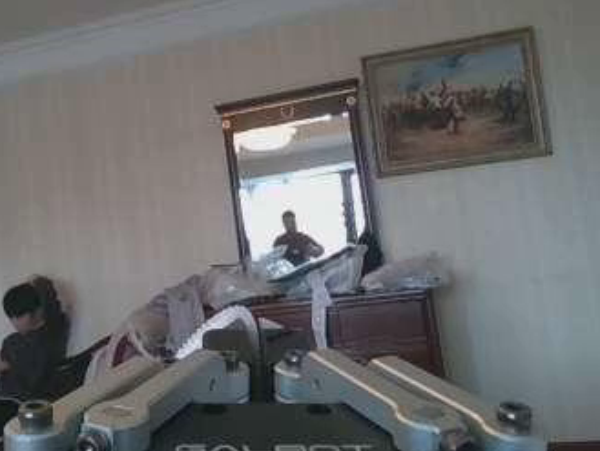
1. Using depth, how far is point (203, 227) from point (97, 254), in m? Leave out the unit.
0.65
2. Using depth, how far is point (101, 262) from point (533, 94), in m? Leave out the unit.
2.39
3. Using depth, how far is point (548, 274) from point (509, 174), in m? Leave out the unit.
0.49
4. Checking: how far is point (203, 227) from my camera right now, in m? Leave out the unit.
3.78
5. If I'm looking through this camera, how far away is point (101, 262), in m? Leave out the unit.
3.91
6. Give me the depth of point (97, 254). Report lengths in m. Leave out the unit.
3.92
